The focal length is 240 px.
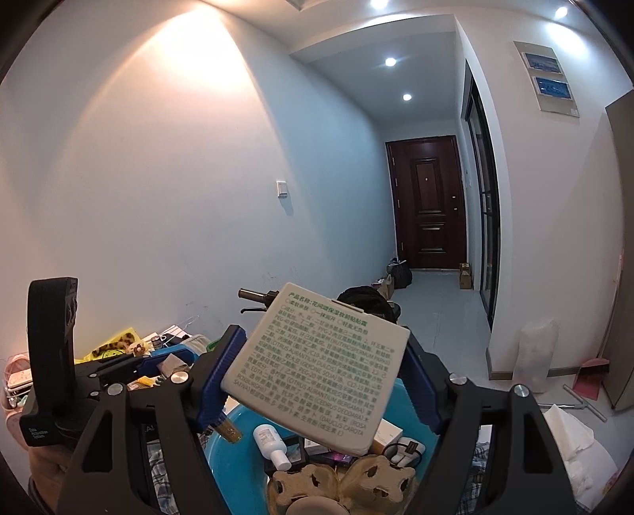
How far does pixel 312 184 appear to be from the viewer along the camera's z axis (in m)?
1.64

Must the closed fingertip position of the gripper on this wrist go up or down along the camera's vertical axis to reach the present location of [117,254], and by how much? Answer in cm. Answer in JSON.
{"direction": "up", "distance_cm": 7.0}

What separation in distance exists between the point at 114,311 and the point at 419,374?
87.1 centimetres

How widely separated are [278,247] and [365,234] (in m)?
1.46

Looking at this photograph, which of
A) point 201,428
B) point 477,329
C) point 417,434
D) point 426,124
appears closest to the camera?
point 201,428

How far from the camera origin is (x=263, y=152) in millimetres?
1205

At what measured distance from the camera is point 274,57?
1.20 metres

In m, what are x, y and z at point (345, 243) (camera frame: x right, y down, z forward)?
(0.256, -0.185, 2.118)

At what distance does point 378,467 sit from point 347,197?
2.14 metres

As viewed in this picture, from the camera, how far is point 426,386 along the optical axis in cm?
7.2

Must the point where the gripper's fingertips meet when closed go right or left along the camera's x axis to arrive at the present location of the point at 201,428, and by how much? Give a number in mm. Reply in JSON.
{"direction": "left", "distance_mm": 38}

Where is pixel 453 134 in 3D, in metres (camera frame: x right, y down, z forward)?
(2.139, -2.030, 2.971)

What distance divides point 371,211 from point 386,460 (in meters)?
2.76

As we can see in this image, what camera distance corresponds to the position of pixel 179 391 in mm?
64

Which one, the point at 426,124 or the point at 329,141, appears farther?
the point at 426,124

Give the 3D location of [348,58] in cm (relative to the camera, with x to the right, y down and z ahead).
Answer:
(28.3, -179.3, 154.4)

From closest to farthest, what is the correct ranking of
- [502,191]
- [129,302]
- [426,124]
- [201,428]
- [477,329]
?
[201,428], [129,302], [502,191], [477,329], [426,124]

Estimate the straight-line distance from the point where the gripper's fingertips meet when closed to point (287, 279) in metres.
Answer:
1.29

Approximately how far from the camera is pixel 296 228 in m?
1.49

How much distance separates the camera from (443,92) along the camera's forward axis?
2039mm

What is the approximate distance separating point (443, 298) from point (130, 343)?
9.608 ft

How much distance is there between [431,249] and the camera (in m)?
3.63

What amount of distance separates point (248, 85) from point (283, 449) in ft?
4.95

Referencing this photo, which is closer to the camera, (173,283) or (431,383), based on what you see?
(431,383)

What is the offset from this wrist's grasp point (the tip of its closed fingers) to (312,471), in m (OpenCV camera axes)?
(-0.006, 0.238, 0.109)

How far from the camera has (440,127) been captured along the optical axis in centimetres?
304.0

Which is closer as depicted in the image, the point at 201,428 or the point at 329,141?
the point at 201,428
